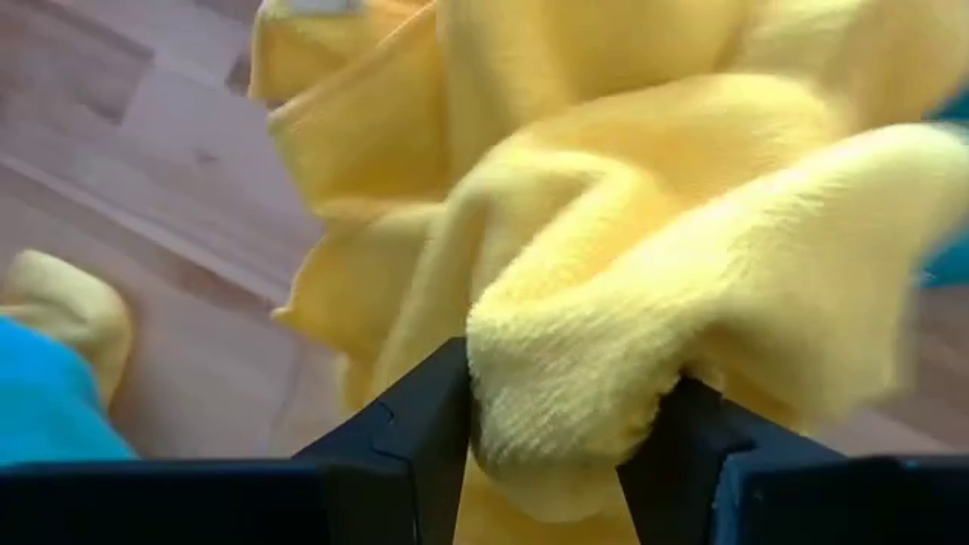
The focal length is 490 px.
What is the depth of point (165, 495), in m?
0.035
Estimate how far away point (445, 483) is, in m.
0.077
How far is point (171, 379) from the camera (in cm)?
25.1
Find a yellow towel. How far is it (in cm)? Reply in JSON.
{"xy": [55, 297], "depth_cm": 23.5}
